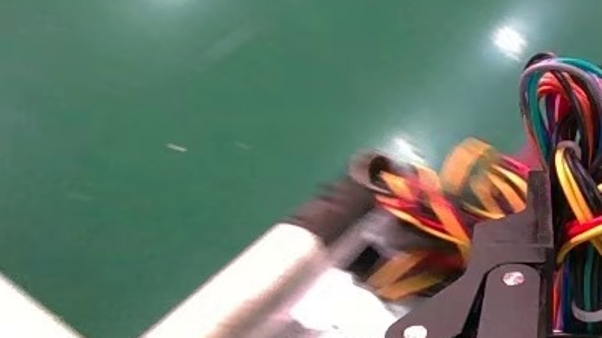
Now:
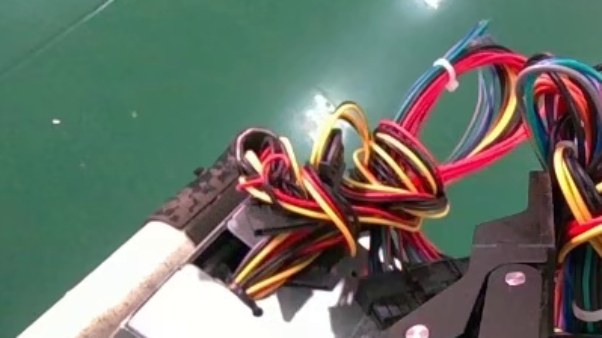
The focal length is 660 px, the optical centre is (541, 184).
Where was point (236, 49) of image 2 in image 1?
[334, 89]
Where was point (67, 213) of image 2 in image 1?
[176, 231]
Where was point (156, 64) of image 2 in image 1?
[263, 100]
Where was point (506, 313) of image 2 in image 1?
on the gripper
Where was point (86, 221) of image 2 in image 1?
[192, 239]
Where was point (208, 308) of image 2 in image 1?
[329, 298]
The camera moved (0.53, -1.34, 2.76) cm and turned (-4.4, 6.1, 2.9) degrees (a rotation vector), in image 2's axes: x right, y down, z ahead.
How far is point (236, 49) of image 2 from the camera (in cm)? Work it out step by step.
Match in image 1: (334, 89)
Lens distortion: small
Without the rotation = (334, 89) rotated by (4.4, -6.1, -2.9) degrees = (244, 45)
Disparity in x = 244 − 236 = 8 px, too small to triangulate
Depth ≈ 123.3 cm
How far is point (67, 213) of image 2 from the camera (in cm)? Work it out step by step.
Match in image 1: (176, 231)
Lens distortion: too large to triangulate
Depth ≈ 94.1 cm
